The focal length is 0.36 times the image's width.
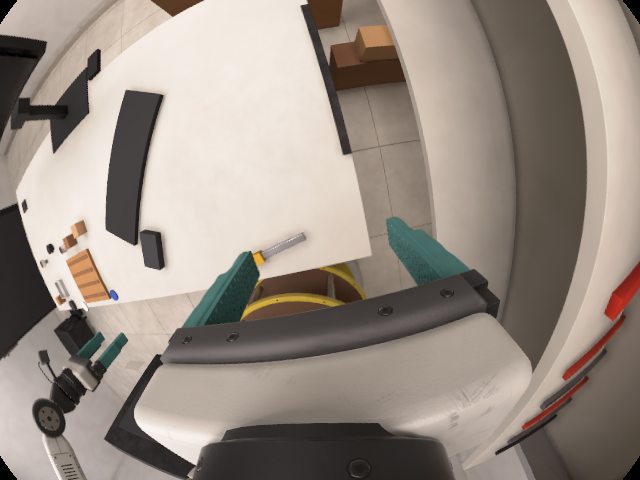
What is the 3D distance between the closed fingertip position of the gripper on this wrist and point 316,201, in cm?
34.8

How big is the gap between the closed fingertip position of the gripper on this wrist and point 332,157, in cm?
35.4

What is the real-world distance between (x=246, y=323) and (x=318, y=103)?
490 mm

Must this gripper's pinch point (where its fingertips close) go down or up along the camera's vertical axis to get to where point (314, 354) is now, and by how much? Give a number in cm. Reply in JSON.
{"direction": "down", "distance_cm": 2.4}

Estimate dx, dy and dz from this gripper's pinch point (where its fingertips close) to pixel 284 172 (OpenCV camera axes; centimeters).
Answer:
(-7.9, -15.6, 31.2)

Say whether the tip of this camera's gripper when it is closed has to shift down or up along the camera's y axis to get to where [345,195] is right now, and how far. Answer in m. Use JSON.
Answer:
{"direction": "up", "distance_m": 0.107}

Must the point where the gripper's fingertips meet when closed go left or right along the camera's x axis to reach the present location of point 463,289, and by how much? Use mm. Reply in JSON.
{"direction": "right", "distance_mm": 45}

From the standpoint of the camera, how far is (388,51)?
2.019ft

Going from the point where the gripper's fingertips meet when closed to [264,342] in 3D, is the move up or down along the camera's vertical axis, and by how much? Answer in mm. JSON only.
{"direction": "down", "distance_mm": 25}

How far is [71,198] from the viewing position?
50.4cm

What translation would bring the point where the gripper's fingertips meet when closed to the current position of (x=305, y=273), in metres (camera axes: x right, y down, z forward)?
(-0.058, 0.127, 0.735)

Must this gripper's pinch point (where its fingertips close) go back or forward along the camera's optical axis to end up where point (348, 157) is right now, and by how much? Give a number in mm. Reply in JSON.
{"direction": "forward", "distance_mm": 299}

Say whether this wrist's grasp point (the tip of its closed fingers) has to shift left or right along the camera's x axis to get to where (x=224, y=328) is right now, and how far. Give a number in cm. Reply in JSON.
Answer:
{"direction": "left", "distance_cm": 3.5}

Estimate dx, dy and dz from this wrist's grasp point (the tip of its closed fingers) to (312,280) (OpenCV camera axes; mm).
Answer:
(-31, 157, 745)

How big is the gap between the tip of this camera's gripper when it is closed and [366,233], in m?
0.38

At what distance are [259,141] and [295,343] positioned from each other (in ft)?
1.63

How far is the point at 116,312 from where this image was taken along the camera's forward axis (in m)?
1.63

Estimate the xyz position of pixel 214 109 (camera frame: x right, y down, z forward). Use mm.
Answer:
(-245, -302, 443)

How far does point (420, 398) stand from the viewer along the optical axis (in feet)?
0.12

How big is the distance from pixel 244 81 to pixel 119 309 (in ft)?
7.86
